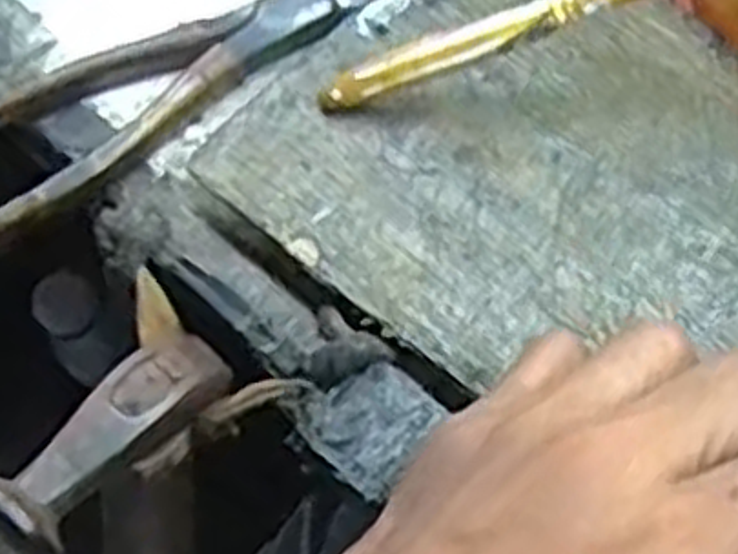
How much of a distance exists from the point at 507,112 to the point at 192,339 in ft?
0.407

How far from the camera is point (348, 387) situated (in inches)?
14.08

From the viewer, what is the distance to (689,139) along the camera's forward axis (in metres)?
0.381

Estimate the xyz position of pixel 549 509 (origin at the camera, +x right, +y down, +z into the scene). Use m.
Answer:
(0.039, 0.050, 0.259)

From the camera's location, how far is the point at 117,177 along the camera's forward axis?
412 mm

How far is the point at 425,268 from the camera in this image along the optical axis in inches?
14.53

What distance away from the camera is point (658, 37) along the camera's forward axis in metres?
0.400

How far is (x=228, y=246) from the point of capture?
15.83 inches

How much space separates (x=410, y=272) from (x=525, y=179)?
0.047 m

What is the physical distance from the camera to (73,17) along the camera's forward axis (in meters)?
0.457

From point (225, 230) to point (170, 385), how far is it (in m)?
0.055

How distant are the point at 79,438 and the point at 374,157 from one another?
0.123 metres

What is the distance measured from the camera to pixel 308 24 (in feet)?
1.409

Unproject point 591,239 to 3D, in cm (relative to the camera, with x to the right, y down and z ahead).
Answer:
(6.7, -1.1, 36.7)

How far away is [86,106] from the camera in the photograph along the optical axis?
0.430 m

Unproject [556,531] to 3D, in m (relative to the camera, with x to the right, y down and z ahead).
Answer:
(0.040, 0.054, 0.255)
